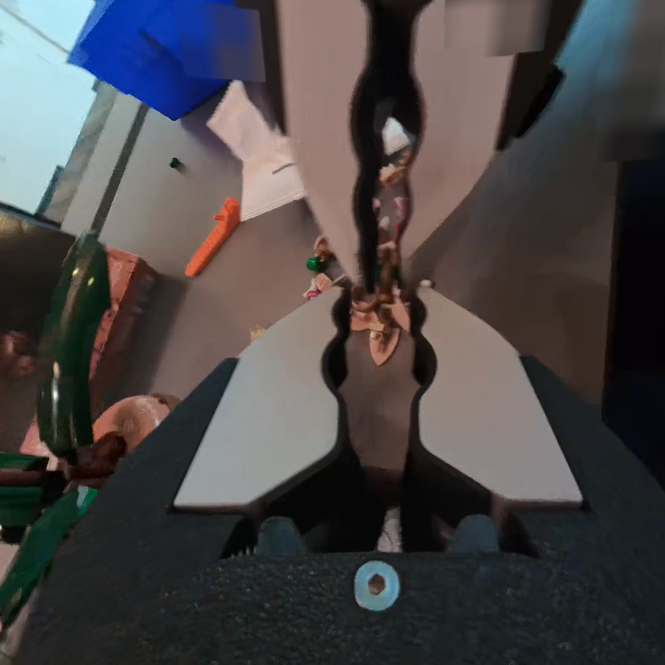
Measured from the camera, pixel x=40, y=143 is 4.09 metres away.
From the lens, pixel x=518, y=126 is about 0.09 metres away.
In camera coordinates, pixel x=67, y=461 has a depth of 0.16 metres.
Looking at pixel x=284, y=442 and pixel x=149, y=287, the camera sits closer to pixel x=284, y=442.
